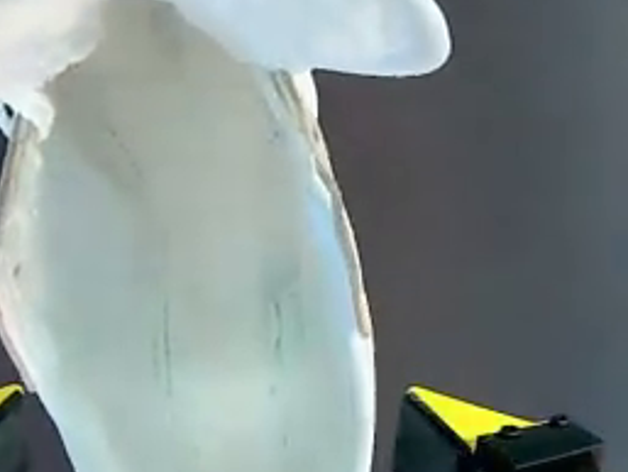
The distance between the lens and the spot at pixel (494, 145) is 9.3 in.
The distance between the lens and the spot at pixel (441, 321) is 9.0 in.
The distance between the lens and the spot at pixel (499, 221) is 9.3 in.
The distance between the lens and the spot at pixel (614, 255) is 10.0 in.
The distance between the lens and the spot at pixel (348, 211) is 8.6 in.
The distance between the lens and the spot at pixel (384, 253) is 8.8 in.
